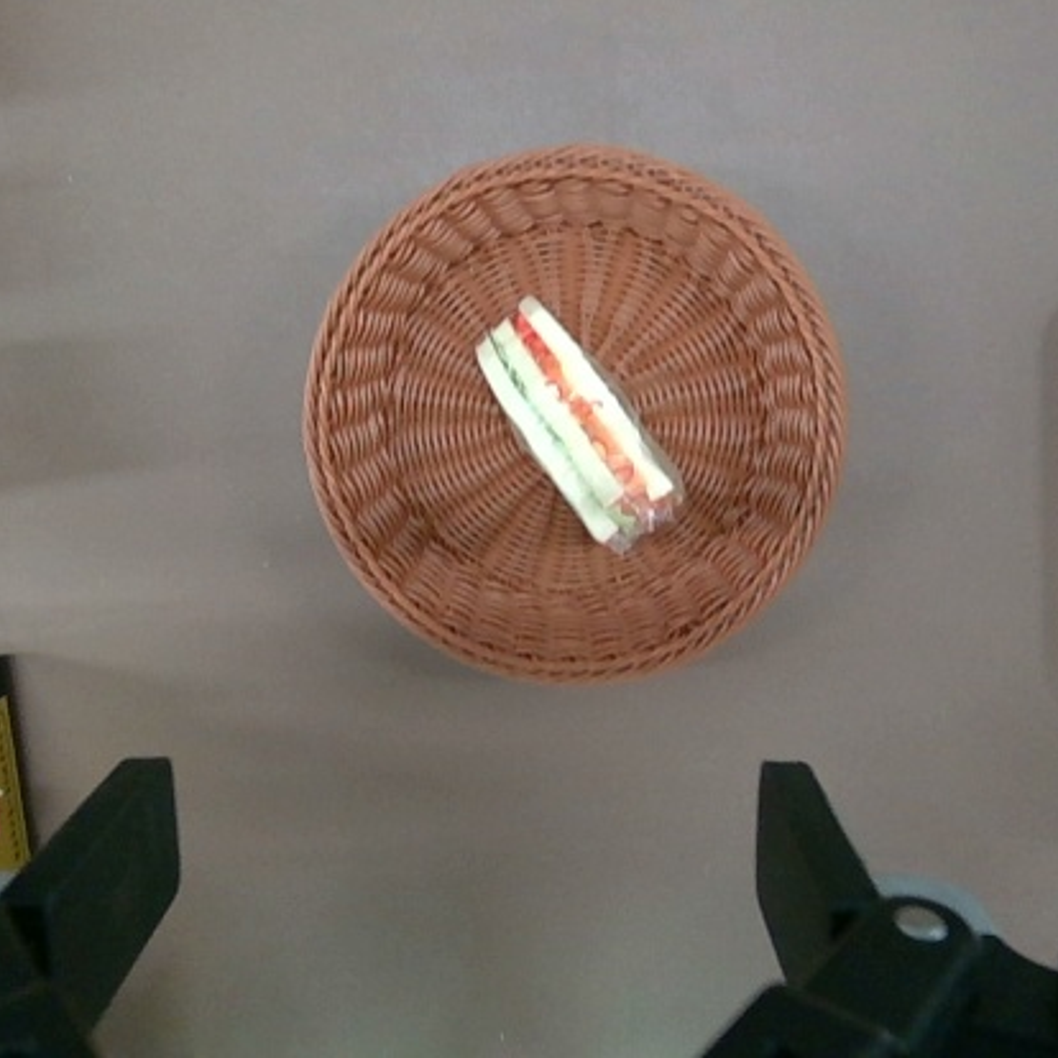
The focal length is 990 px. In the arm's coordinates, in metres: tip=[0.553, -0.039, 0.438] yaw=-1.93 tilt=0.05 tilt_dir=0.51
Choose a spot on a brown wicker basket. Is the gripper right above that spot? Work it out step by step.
Brown wicker basket: at (652, 264)
Spot straight below the gripper: (544, 473)
Offset right in the image ≈ 0.059 m
Offset up in the image ≈ 0.107 m
Image right, in the arm's axes = (cos(yaw), sin(yaw)) = (cos(-1.93), sin(-1.93)) = (-0.352, -0.936)
Image up, in the arm's axes = (-sin(yaw), cos(yaw)) = (0.936, -0.352)
Move = offset right · image right + offset up · image up = 0.059 · (-0.352, -0.936) + 0.107 · (0.936, -0.352) = (0.079, -0.093) m
New position = tip + move = (0.553, -0.039) + (0.079, -0.093) = (0.632, -0.132) m
Distance to move = √(0.079² + (-0.093)²) = 0.122 m
Lined up (within 0.02 m)? 0.122 ≥ 0.02, so no
